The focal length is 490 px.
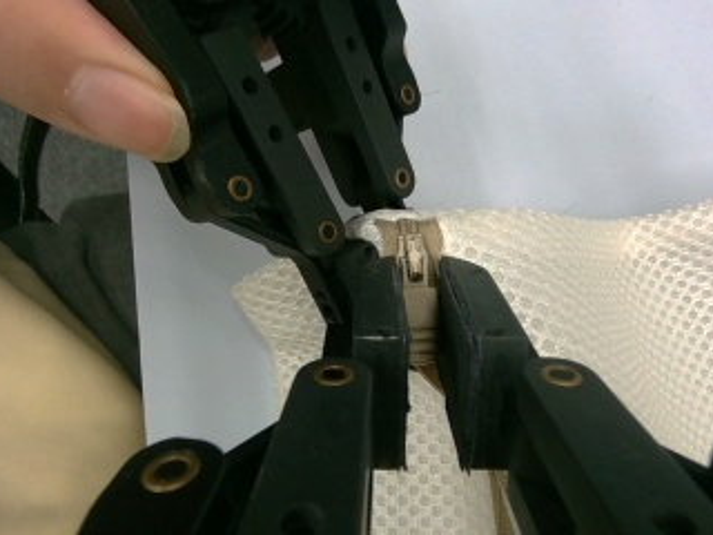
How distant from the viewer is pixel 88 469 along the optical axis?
20.4 centimetres

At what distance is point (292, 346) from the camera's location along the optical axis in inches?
6.51

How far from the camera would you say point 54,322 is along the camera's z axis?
22.3 cm

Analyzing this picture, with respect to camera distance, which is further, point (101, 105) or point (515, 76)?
point (515, 76)

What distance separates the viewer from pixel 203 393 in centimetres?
17.5

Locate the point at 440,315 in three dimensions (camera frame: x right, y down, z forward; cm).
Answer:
(1.5, 0.9, 8.8)

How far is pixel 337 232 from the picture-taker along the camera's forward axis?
0.113m

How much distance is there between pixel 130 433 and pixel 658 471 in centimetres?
22.3

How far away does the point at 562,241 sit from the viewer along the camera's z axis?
0.148 metres

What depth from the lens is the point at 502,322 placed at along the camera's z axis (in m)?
0.071

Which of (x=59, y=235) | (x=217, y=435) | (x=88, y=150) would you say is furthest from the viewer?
(x=88, y=150)

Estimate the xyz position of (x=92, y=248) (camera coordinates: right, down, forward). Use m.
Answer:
(-0.137, -0.010, 0.256)

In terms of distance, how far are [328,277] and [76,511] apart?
156mm

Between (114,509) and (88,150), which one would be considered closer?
(114,509)

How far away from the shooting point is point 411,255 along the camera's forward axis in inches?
3.74

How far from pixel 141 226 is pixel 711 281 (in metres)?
0.207

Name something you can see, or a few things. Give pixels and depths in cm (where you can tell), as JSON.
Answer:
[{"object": "beige zipper slider", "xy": [411, 259], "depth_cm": 9.5}, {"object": "cream mesh fabric bag", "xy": [685, 344]}, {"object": "white worktop", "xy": [618, 101], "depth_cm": 18.9}]

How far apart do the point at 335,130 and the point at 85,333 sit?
171 mm
